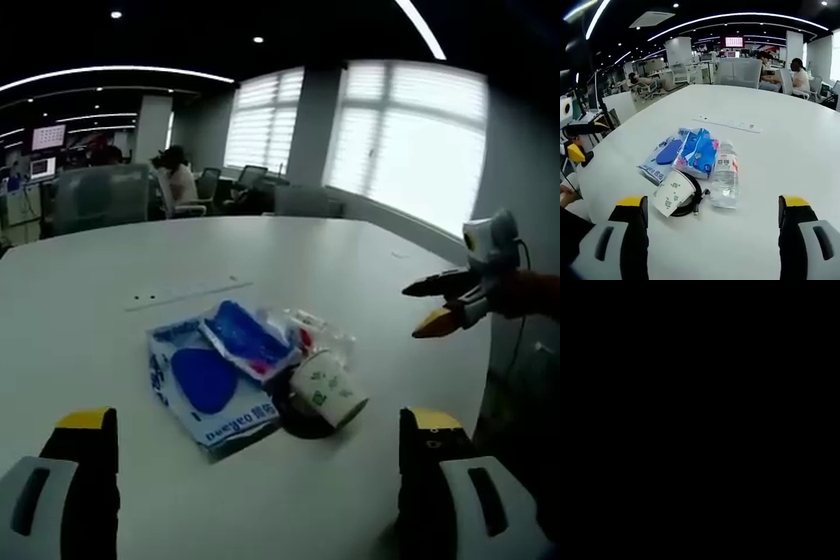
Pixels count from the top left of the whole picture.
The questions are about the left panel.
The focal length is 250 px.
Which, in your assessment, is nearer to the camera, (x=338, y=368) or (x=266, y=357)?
(x=338, y=368)

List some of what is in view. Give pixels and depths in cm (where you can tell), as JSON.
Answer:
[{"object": "white table", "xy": [83, 304], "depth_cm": 38.5}, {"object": "black cable", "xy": [302, 425]}, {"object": "blue tissue pack", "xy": [248, 338], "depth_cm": 35.5}, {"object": "paper cup", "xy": [328, 392], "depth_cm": 26.9}, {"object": "clear water bottle", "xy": [319, 330]}, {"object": "flat white-and-blue pack", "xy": [202, 391], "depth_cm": 28.3}]

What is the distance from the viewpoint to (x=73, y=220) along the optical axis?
2.596 ft

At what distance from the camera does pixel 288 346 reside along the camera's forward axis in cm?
34.1

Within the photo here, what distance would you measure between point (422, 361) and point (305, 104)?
3808 mm

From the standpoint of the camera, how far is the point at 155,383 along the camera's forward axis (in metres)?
0.280

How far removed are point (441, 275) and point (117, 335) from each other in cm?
52.0

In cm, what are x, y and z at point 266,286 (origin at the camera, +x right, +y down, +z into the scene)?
(-3.2, 1.5, 58.5)

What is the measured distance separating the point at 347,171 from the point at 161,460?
3171mm

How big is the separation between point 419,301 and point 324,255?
36.2cm

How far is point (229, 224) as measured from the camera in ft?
3.316

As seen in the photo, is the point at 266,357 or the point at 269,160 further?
the point at 269,160

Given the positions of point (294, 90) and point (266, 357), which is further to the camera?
point (294, 90)

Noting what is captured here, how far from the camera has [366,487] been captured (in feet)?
0.658

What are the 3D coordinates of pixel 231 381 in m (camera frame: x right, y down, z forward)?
(-0.064, 0.135, 0.306)

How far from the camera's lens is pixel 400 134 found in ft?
6.959

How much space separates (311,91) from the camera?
2.895 metres

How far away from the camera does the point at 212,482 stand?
186mm
